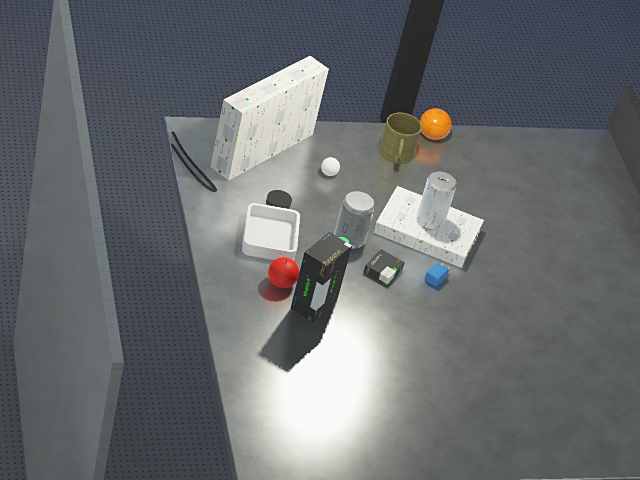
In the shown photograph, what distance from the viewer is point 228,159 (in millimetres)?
4206

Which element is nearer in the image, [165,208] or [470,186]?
[470,186]

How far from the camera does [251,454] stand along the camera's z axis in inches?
143.33

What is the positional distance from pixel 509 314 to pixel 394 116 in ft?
1.974

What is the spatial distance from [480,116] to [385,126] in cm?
157.3

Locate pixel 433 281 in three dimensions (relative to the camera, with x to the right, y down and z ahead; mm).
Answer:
(249, 91, 4098)

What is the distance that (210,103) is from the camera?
569.0 cm

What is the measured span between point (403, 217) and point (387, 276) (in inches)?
7.72

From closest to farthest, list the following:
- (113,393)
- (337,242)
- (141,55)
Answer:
1. (113,393)
2. (337,242)
3. (141,55)

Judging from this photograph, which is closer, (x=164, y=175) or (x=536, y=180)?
(x=536, y=180)

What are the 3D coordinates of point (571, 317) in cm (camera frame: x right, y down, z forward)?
(55.3, 17.0, 411.6)

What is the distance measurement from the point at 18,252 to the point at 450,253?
4.656ft

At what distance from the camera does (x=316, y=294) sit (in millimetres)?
3898

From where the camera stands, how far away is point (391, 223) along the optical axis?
4.184 metres

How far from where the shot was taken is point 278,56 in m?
5.935

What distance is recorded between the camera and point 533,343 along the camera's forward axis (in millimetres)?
4030

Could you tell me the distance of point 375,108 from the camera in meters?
5.830
